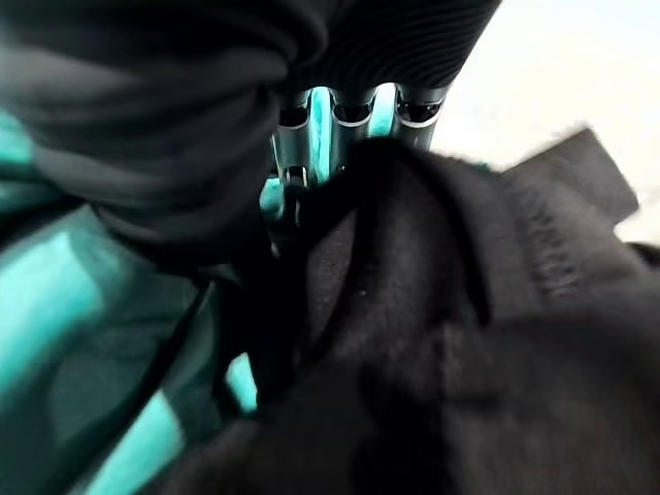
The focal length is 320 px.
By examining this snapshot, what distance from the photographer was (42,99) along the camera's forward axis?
0.130ft

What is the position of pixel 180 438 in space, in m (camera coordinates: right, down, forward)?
(-0.026, 0.034, 0.063)

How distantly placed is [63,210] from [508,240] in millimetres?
88

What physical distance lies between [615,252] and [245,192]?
74 mm

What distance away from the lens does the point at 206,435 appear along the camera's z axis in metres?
0.065

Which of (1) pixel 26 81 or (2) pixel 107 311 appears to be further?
(2) pixel 107 311

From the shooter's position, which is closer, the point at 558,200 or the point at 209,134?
the point at 209,134

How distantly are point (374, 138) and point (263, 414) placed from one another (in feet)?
0.251

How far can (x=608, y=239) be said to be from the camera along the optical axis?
6.6 centimetres

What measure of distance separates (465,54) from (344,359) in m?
0.062

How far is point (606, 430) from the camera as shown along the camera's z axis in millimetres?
44

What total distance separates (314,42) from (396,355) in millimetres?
53

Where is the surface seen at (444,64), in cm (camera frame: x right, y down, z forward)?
(2.5, -3.8, 6.3)

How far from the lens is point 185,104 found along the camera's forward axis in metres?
0.043

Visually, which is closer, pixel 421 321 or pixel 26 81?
pixel 26 81

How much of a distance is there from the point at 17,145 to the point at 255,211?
0.053m

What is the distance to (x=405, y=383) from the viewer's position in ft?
0.186

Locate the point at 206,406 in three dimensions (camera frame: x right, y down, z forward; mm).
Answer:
(-23, 30, 68)

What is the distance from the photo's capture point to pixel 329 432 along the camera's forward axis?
52mm

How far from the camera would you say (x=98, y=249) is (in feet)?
0.198

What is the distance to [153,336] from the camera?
0.066 m
